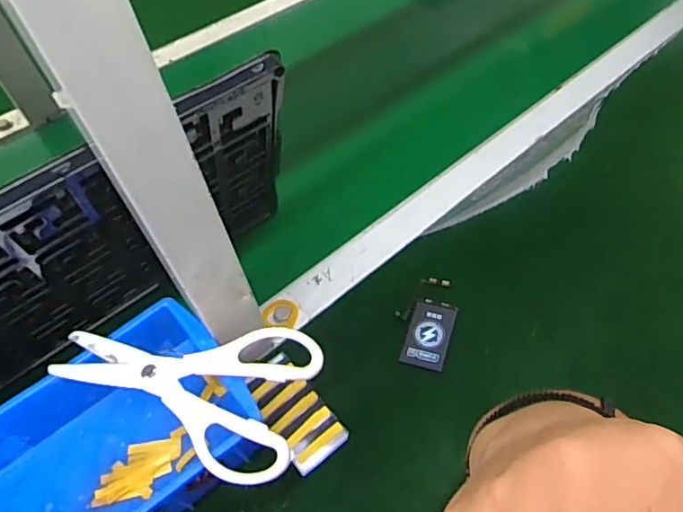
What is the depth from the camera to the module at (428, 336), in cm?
47.8
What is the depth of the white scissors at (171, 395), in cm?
38.4
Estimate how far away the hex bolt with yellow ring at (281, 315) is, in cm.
49.2
